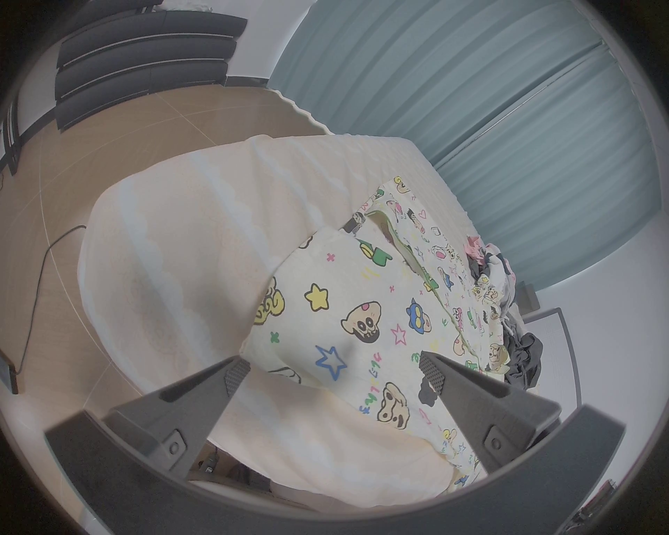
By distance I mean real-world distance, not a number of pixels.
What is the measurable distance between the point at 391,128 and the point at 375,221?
4.544ft

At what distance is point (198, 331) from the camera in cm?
8.8

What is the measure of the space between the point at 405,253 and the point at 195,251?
0.250 meters

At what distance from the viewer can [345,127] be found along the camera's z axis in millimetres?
1280

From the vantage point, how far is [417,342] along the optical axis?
7.75 inches

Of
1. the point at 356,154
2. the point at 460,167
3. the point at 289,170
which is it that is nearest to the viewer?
the point at 289,170

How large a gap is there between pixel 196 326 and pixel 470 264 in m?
0.698

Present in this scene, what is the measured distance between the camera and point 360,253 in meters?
0.167

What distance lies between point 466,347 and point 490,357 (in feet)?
0.653

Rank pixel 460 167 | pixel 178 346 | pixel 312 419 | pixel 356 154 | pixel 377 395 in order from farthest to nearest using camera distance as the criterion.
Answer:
pixel 460 167
pixel 356 154
pixel 377 395
pixel 312 419
pixel 178 346

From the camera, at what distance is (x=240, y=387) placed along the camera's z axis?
88 millimetres

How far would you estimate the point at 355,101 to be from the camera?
109.8 centimetres

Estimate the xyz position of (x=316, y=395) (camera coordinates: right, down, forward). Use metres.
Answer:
(-0.012, 0.089, 0.109)

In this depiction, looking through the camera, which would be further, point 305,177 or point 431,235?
point 431,235

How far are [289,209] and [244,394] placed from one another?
158mm

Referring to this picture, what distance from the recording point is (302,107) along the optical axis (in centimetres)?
128.9

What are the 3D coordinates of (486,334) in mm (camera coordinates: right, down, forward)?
(390, 174, 362)

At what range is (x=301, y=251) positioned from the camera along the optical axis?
0.506 feet

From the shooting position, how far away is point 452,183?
1173mm

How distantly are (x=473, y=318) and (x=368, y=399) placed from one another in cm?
36.2

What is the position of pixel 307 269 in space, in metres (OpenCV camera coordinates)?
(-0.023, 0.002, 0.150)

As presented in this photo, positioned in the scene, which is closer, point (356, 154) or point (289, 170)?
point (289, 170)

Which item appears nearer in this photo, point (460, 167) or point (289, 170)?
point (289, 170)
